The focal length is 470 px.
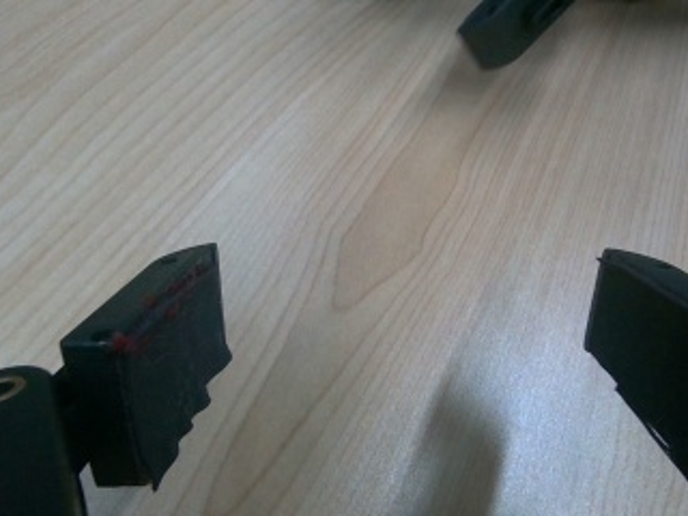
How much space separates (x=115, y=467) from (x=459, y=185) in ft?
0.42

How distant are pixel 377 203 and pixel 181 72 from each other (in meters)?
0.09

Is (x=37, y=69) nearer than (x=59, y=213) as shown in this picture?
No

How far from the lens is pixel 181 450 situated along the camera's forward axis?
0.11 meters

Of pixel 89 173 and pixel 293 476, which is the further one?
pixel 89 173

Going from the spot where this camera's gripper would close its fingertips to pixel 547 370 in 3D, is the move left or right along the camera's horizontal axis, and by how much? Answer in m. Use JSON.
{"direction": "right", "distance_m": 0.042}

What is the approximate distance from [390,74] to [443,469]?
0.485 ft

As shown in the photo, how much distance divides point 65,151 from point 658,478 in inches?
7.70

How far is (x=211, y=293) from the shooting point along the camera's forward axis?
0.09 meters

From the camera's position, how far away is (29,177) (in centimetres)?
14.8

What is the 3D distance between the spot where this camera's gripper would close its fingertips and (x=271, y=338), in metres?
0.04

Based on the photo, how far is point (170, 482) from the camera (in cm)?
10.6

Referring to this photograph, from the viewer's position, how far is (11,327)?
0.12 meters

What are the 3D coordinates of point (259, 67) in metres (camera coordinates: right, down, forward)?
(-0.033, -0.075, 0.185)

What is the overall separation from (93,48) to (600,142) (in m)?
0.20

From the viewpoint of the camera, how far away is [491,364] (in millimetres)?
126

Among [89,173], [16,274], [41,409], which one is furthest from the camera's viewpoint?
[89,173]

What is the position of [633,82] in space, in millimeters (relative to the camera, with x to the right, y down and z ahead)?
(128, -78, 201)

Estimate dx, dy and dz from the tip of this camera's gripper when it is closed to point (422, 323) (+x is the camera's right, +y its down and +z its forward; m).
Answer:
(0.008, 0.011, 0.018)

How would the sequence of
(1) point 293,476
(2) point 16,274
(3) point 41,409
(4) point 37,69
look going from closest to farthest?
(3) point 41,409 < (1) point 293,476 < (2) point 16,274 < (4) point 37,69

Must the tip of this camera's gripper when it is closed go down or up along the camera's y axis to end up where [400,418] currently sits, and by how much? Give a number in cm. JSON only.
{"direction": "down", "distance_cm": 3.3}

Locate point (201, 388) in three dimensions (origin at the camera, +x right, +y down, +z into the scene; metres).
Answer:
(-0.026, 0.024, 0.086)

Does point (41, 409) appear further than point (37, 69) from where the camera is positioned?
No

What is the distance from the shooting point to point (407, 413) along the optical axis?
0.12 metres

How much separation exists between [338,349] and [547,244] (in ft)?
0.25

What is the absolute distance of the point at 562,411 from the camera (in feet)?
0.39

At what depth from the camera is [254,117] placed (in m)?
0.17
